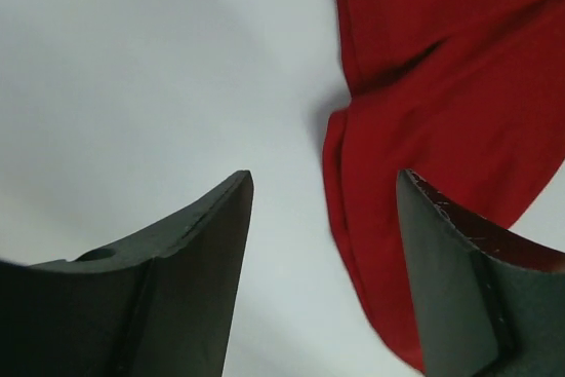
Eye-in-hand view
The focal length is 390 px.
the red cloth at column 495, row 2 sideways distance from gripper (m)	right 0.13
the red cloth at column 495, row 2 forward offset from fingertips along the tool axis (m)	0.18
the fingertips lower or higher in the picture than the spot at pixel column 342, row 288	higher
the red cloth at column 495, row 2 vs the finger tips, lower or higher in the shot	higher
